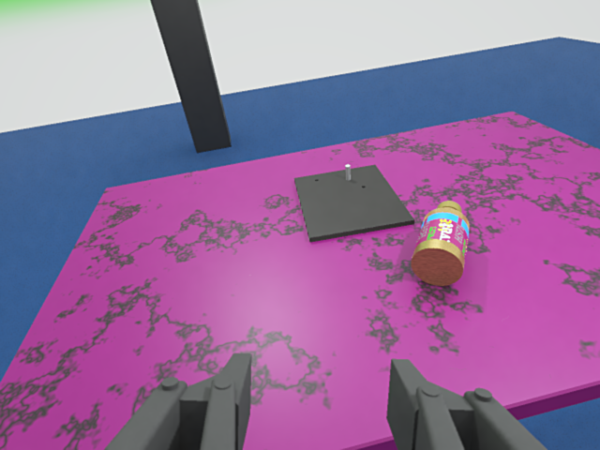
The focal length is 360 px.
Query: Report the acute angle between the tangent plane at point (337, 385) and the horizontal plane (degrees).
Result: About 0°.
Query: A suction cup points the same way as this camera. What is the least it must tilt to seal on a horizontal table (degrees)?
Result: About 55°.
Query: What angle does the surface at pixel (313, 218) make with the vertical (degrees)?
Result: About 90°.
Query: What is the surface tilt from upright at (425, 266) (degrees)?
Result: About 0°.
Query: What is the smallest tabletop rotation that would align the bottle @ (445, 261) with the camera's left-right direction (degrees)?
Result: About 65°.
